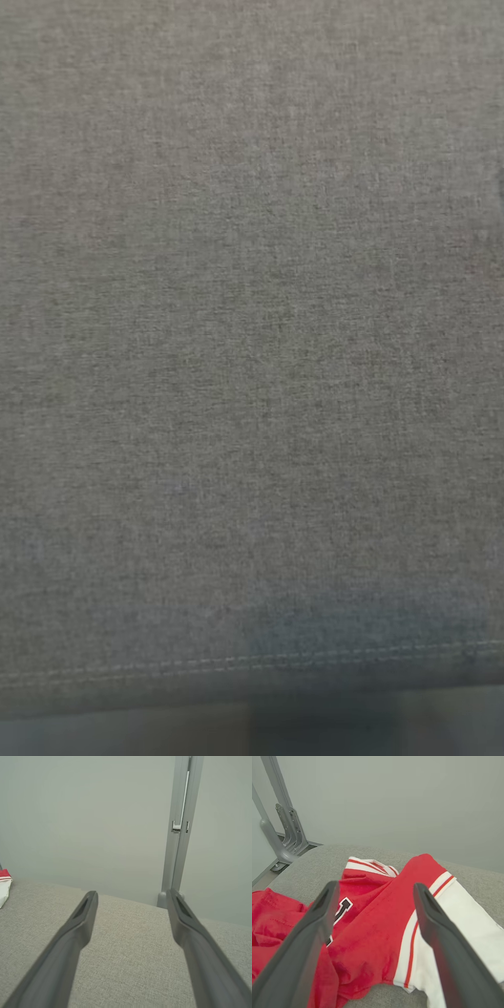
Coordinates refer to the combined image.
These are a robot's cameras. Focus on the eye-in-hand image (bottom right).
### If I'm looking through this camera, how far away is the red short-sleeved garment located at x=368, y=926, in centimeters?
The camera is 15.8 cm from the red short-sleeved garment located at x=368, y=926.

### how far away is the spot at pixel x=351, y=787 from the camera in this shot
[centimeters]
That's 53.4 cm.

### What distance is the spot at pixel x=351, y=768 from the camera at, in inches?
I'd say 19.3 in.

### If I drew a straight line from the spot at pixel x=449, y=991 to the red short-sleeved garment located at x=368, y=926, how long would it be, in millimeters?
Roughly 100 mm.

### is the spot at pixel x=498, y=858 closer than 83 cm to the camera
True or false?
true

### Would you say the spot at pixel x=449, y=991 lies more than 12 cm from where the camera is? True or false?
false

